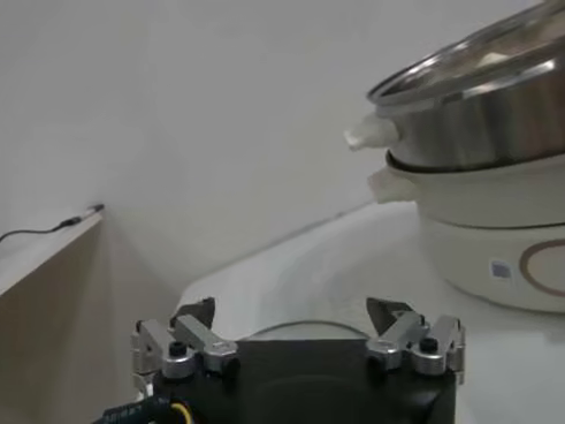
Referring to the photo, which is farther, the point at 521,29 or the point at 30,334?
the point at 30,334

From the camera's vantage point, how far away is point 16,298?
2.586 feet

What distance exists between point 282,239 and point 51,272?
490 millimetres

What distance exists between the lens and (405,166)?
1.202ft

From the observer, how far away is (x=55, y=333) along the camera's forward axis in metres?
0.810

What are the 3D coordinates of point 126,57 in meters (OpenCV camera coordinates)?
(-0.274, -0.270, 0.651)

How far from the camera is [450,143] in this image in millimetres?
299

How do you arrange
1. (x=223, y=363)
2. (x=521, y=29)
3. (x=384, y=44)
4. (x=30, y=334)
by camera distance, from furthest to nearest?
(x=30, y=334)
(x=384, y=44)
(x=521, y=29)
(x=223, y=363)

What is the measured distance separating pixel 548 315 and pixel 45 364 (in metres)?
0.954

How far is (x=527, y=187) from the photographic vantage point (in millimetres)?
277

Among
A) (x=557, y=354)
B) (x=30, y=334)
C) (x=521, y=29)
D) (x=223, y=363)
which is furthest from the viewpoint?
(x=30, y=334)

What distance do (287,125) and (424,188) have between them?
0.388m

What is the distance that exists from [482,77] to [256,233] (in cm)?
54.6

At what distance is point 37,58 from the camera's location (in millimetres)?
650

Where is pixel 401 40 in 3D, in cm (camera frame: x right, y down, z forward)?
(20.2, -29.1, 65.0)

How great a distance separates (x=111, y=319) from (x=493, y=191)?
780 millimetres

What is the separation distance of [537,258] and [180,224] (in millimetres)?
602

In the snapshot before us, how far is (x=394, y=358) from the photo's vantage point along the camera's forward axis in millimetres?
149

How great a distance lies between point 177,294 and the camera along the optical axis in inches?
31.14

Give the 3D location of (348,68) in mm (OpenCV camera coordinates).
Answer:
(114, -249, 663)

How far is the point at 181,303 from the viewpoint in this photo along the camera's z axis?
691mm

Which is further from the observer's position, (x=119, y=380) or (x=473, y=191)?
(x=119, y=380)

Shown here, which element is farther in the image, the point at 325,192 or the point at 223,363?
the point at 325,192
